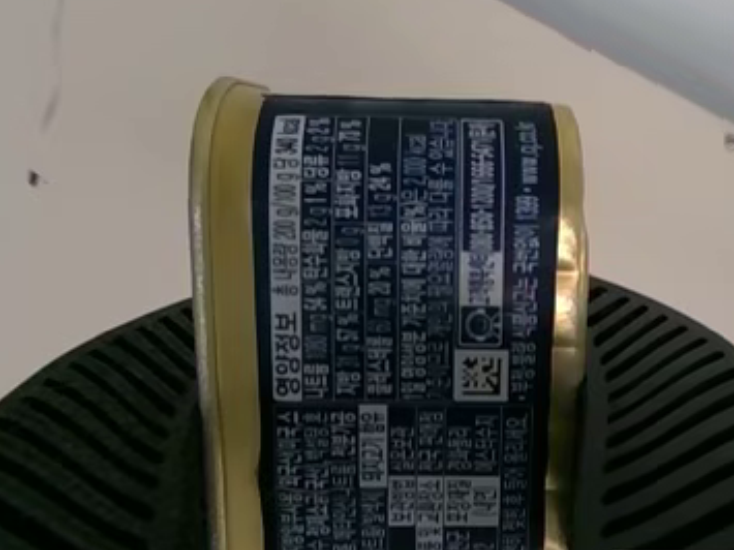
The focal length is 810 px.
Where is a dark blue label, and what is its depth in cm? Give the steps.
Position in the image: (406, 216)
Edges: (263, 405), (546, 405)
Size in pixels = 546 - 263 = 283 px
Real size ~ 3.5 cm
Depth = focal length * real size / size in pixels = 810 * 3.5 / 283 = 10.0 cm
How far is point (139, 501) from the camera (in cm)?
8.5
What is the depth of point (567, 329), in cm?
10.2
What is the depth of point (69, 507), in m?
0.084
